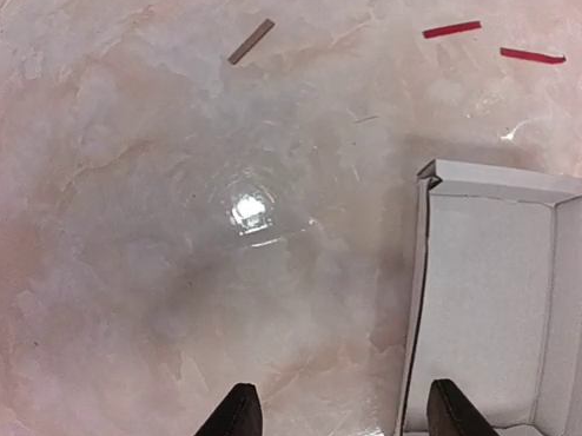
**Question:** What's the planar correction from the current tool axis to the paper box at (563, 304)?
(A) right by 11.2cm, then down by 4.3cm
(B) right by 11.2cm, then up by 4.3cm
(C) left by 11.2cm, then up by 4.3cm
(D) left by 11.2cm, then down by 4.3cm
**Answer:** A

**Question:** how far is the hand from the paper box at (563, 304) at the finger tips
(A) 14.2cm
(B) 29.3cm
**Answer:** A

